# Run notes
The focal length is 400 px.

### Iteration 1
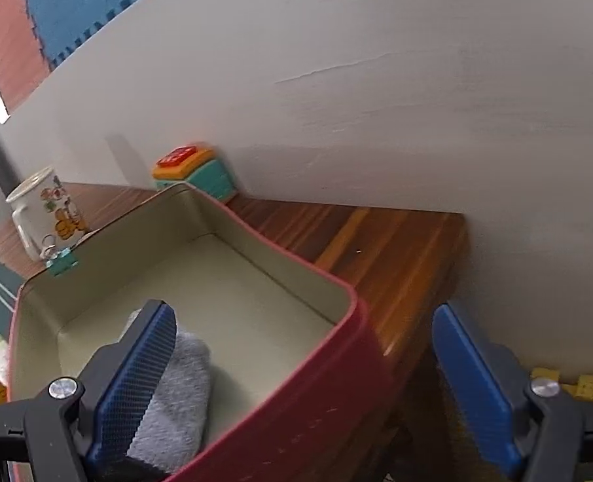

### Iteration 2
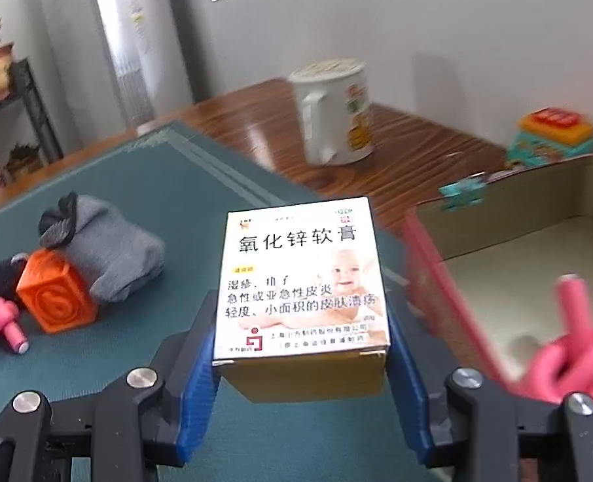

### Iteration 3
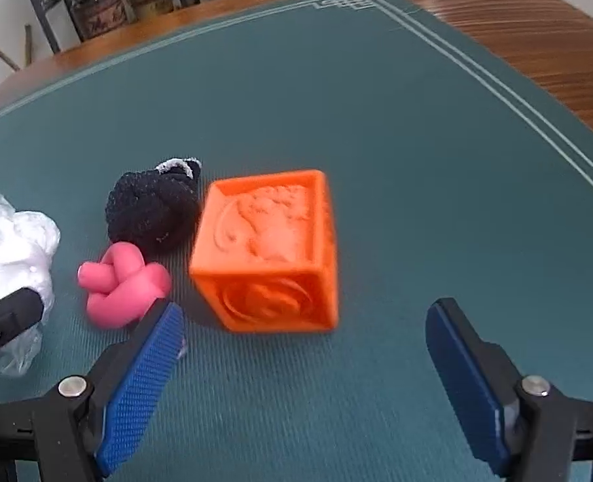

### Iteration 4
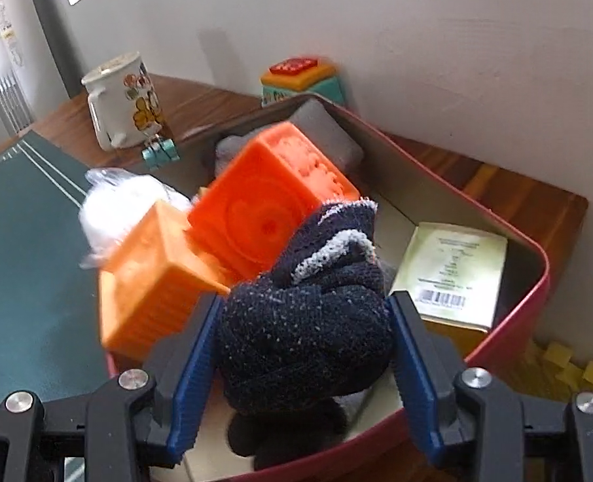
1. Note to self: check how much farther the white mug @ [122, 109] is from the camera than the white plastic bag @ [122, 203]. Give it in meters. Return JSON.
{"result_m": 0.218}
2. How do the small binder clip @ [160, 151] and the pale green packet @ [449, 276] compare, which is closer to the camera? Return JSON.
{"result": "pale green packet"}
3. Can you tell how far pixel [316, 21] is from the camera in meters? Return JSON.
{"result_m": 0.320}
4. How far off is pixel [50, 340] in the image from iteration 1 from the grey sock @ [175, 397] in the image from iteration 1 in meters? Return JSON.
{"result_m": 0.180}
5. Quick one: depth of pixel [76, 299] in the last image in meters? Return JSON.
{"result_m": 0.271}
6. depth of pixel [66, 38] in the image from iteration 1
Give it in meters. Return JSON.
{"result_m": 0.502}
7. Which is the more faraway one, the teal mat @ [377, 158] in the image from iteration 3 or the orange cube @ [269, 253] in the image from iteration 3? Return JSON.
{"result": "teal mat"}
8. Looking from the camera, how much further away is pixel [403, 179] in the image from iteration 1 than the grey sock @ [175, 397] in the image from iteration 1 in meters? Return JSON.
{"result_m": 0.096}
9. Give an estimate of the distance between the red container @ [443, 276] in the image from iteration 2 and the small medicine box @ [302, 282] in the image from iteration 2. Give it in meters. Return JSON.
{"result_m": 0.103}
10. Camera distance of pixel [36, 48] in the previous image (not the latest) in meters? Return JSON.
{"result_m": 1.485}
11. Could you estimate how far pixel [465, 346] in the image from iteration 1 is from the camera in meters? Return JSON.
{"result_m": 0.091}
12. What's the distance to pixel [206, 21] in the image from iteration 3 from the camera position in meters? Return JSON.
{"result_m": 0.478}
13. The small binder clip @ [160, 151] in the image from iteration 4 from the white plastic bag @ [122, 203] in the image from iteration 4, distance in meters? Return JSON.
{"result_m": 0.085}
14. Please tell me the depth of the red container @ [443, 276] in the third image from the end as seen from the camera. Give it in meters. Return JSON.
{"result_m": 0.183}
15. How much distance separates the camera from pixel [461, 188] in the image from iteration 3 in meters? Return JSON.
{"result_m": 0.218}
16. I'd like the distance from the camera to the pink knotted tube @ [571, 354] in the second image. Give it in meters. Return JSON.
{"result_m": 0.161}
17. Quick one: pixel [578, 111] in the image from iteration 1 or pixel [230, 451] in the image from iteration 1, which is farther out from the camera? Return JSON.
{"result": "pixel [578, 111] in the image from iteration 1"}
